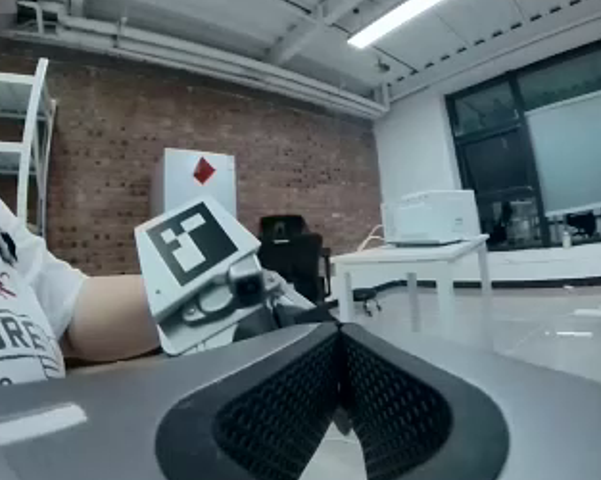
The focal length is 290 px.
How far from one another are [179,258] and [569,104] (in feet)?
13.26

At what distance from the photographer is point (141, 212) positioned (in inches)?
92.97

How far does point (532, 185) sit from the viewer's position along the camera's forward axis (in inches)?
110.19

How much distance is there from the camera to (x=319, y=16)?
210.2cm

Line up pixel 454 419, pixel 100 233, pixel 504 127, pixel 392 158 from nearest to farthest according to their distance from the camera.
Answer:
pixel 454 419, pixel 100 233, pixel 504 127, pixel 392 158

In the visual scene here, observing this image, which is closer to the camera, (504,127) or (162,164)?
(162,164)

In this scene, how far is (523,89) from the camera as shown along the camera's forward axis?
2.61 metres

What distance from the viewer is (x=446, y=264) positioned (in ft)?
3.46

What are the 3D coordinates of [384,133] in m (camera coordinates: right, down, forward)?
(1.261, -1.581, 4.016)

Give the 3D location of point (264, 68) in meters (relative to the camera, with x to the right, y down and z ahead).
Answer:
(-0.427, -1.766, 2.690)

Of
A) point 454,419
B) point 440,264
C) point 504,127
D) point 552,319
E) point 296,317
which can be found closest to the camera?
point 454,419

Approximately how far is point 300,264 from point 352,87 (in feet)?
9.55

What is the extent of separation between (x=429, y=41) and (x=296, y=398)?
143.74 inches

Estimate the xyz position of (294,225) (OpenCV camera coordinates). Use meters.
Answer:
(-0.041, -0.097, 2.027)

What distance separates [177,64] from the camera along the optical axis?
2.34 meters

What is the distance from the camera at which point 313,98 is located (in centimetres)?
326.4

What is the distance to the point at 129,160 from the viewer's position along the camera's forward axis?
2293 millimetres

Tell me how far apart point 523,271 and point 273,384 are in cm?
379.0

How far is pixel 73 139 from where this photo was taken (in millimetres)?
2024

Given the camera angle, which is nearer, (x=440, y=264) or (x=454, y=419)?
(x=454, y=419)

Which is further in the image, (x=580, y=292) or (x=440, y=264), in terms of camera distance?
(x=580, y=292)

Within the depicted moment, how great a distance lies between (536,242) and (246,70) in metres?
3.91

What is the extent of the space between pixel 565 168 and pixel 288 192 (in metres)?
3.26
